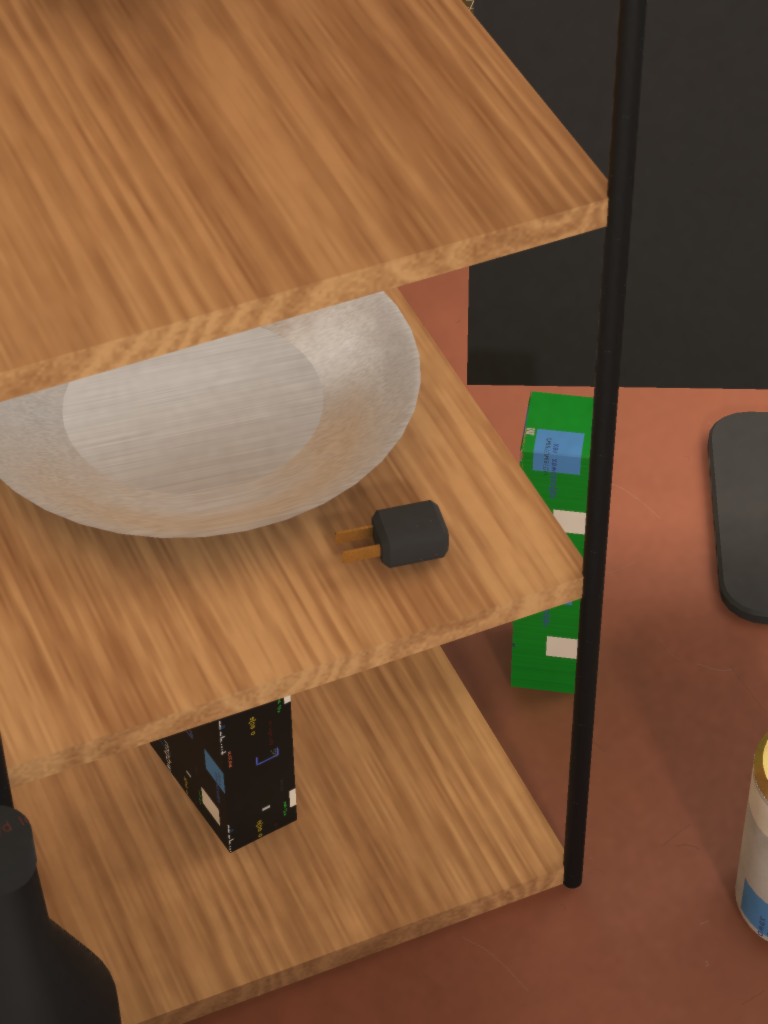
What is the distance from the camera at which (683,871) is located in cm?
133.0

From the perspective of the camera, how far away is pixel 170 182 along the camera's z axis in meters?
1.019

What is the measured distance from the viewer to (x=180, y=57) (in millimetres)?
1079

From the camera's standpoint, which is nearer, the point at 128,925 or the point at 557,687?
the point at 128,925

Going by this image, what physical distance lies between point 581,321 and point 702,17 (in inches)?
8.03

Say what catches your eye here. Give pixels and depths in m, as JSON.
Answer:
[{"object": "plate", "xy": [220, 426], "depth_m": 1.229}]

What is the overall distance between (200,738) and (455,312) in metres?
0.453

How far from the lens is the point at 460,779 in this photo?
1357 mm

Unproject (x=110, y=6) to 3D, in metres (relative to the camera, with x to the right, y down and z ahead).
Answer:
(-0.118, -0.218, 1.106)

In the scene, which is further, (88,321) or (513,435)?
(513,435)

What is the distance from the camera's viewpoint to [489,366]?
1.426 m

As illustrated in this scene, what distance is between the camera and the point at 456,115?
3.440 ft

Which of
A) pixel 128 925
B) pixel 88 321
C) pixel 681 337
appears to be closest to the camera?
pixel 88 321

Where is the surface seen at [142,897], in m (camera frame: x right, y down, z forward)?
(-0.123, 0.196, 1.304)

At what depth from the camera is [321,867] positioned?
1.317 metres

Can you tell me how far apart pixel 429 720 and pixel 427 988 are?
0.164 meters

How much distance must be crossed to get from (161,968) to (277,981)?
5.8 centimetres

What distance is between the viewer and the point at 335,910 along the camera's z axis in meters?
1.297
